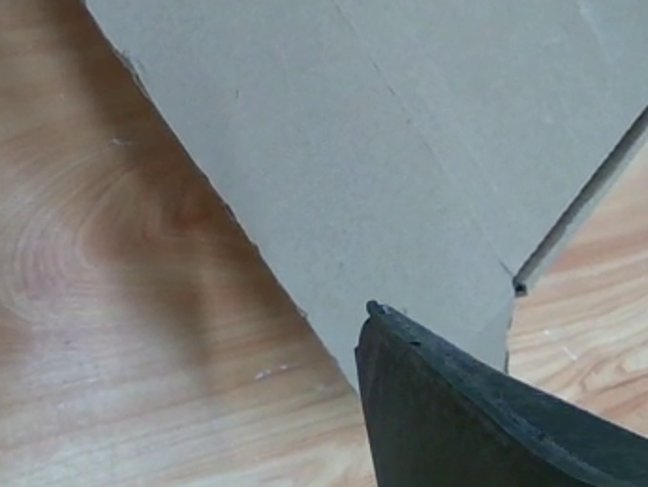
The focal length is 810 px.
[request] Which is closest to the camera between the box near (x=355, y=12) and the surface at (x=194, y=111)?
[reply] The surface at (x=194, y=111)
